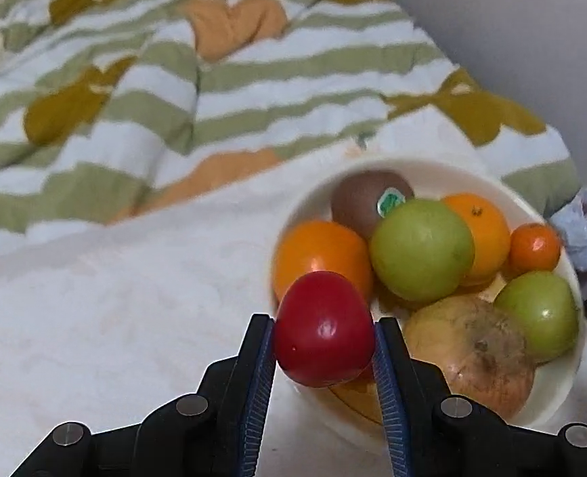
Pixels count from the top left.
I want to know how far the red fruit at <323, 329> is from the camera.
Around 10.8 centimeters
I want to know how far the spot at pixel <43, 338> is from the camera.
Around 22.0 centimeters
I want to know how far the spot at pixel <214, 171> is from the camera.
Around 49.5 centimeters
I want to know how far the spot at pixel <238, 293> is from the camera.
Around 24.8 centimeters
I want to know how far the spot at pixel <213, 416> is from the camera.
Around 7.7 centimeters
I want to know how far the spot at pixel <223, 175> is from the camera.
Around 48.5 centimeters
